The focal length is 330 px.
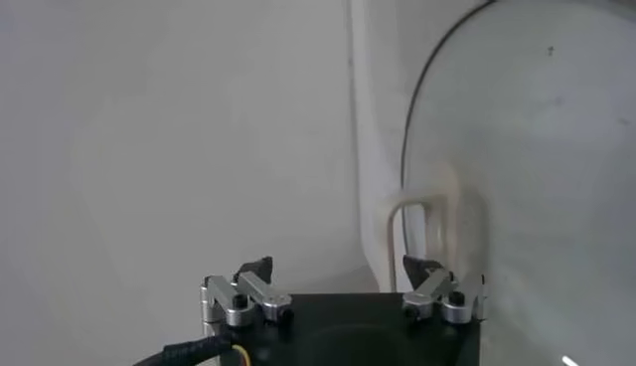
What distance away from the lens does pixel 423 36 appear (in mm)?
264

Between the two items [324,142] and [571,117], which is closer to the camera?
[571,117]

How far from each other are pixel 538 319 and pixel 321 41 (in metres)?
0.470

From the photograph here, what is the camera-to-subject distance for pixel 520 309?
0.186 metres

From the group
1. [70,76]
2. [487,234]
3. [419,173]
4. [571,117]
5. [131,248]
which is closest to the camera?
[571,117]

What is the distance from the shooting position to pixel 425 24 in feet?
0.845

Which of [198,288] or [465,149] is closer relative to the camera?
[465,149]

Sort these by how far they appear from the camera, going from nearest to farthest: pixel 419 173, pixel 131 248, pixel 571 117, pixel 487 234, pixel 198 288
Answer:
pixel 571 117 → pixel 487 234 → pixel 419 173 → pixel 131 248 → pixel 198 288

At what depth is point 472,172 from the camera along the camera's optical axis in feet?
0.715

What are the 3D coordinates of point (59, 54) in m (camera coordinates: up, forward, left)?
(0.193, 0.475, 0.385)

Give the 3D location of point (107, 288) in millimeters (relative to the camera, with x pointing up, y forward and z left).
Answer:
(-192, 606, 400)

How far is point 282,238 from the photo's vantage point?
24.15 inches

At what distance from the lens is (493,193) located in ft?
0.652

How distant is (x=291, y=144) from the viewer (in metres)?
0.561

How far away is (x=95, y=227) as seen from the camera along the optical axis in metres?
0.565

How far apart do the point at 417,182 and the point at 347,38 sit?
1.016 ft

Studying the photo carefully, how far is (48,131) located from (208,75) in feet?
0.876

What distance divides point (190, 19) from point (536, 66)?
0.482m

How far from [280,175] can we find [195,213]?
0.166m

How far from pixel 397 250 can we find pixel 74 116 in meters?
0.524

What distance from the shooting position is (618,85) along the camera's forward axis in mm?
119

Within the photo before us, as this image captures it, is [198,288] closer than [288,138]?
No

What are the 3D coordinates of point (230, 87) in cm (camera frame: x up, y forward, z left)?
(15.7, 51.9, 14.5)
